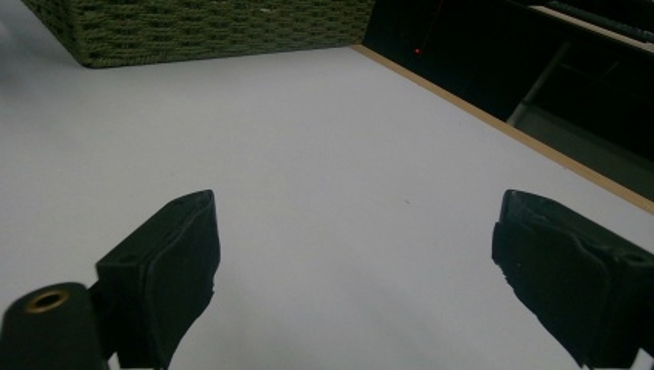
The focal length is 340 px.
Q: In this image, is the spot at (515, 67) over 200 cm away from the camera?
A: no
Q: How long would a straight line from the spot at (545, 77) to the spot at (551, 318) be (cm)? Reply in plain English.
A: The distance is about 166.4 cm.
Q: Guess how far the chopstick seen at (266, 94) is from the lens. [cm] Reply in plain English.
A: The camera can't see the chopstick from here.
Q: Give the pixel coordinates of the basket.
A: (209, 26)
